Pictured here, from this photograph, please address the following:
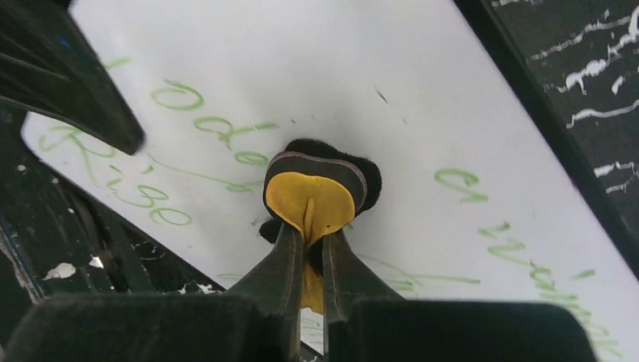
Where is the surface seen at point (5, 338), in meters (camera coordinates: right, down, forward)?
(-0.270, 0.135, 0.321)

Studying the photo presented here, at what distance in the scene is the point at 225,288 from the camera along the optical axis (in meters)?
0.24

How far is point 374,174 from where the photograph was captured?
0.444 ft

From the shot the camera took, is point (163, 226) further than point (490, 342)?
Yes

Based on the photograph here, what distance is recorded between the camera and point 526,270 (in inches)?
5.91

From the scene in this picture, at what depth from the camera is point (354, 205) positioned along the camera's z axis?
12.1cm

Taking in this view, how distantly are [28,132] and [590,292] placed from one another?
0.26 meters

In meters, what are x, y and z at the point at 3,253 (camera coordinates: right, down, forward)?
(-0.263, 0.061, 0.310)

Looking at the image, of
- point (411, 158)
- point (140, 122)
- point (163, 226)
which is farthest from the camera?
point (163, 226)

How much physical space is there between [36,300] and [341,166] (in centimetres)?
32.8

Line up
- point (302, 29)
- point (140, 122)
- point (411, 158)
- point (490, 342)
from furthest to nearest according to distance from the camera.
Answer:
point (140, 122) > point (411, 158) > point (302, 29) > point (490, 342)

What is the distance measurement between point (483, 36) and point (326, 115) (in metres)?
0.05

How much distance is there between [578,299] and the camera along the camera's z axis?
0.15 meters

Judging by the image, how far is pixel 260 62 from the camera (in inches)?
4.52

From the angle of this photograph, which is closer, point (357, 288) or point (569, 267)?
point (357, 288)

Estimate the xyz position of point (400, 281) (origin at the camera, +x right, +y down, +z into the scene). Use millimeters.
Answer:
(38, 48, 178)

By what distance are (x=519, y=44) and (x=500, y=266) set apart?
7.03 inches

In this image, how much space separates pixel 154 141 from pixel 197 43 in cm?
5.6

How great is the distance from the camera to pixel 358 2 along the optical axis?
95mm

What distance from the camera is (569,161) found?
11.3cm

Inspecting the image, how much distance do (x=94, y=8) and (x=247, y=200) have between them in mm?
90

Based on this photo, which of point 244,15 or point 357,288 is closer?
point 357,288

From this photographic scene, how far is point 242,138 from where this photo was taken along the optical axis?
5.53 inches
